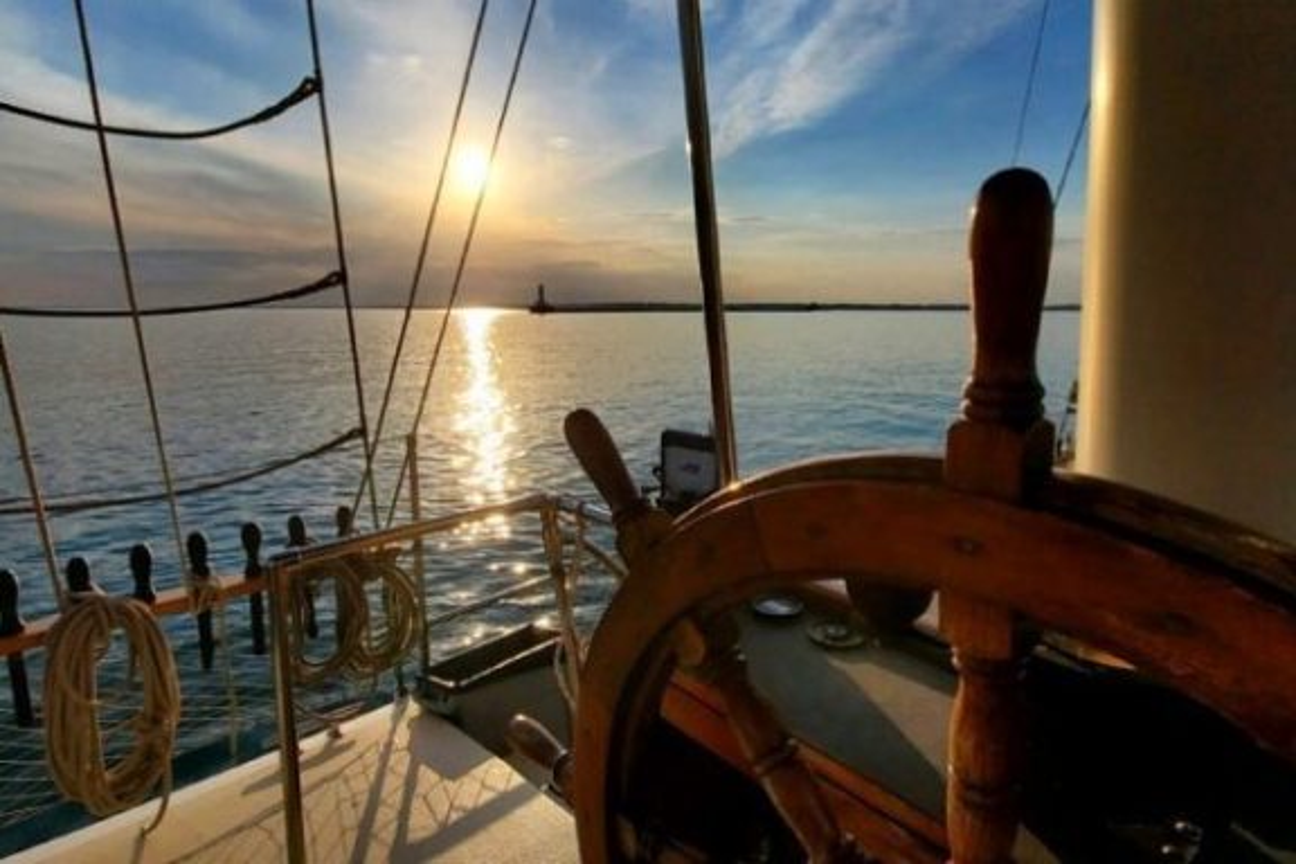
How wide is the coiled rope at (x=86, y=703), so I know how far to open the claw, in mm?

roughly 254 millimetres

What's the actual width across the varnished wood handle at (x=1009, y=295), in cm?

I'd estimate 5 centimetres.

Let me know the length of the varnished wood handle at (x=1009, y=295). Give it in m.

It comes to about 0.18 metres.

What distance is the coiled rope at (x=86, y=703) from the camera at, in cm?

About 178 centimetres from the camera.

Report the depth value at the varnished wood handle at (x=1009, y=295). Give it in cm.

Roughly 67 centimetres.

